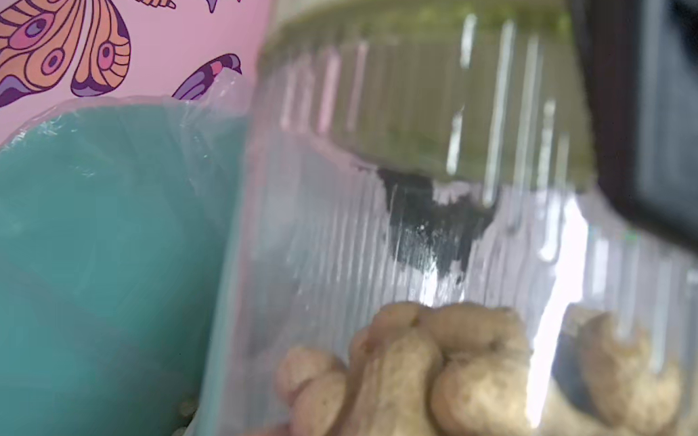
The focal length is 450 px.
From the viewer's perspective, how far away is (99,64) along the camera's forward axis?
553 mm

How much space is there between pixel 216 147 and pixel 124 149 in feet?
0.210

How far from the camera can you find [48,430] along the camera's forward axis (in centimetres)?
29.6

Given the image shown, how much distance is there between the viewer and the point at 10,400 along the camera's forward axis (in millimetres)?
280

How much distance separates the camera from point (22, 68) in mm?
498

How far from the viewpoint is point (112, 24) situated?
555 millimetres

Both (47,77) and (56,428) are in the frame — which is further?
(47,77)

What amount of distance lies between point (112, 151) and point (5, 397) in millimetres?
137

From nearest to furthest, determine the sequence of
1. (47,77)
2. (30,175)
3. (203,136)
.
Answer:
(203,136) < (30,175) < (47,77)

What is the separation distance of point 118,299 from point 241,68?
0.452 m

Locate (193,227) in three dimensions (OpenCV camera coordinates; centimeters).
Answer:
(-9.9, 0.6, 32.5)

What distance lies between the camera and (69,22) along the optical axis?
0.523 meters

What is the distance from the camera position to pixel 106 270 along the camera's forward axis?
1.047 feet

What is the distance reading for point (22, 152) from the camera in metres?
0.273

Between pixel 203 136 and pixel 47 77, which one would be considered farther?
pixel 47 77

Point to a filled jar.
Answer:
(495, 265)

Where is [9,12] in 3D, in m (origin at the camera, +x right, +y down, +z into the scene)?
(-0.307, -0.178, 0.484)

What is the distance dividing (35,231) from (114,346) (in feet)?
0.289
